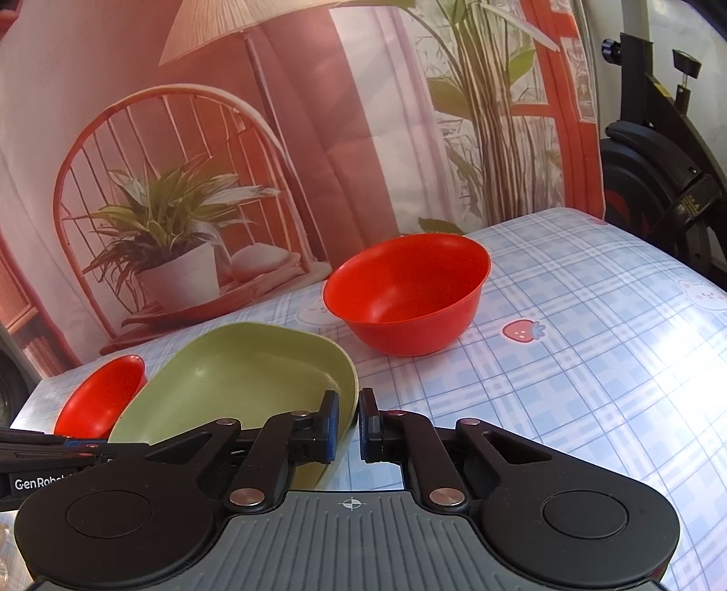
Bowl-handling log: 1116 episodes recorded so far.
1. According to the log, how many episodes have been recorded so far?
1116 episodes
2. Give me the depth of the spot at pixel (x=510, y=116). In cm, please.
38.4 cm
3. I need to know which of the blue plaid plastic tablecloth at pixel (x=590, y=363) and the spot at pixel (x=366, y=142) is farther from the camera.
the spot at pixel (x=366, y=142)
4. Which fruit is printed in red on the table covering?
A strawberry is printed on it.
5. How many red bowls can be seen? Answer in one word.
Two
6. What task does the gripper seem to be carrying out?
It seems to be picking up or moving a green bowl by its rim.
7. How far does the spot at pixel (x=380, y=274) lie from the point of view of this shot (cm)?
27.7 cm
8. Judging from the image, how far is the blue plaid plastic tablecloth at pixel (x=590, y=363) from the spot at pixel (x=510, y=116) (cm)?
38.9 cm
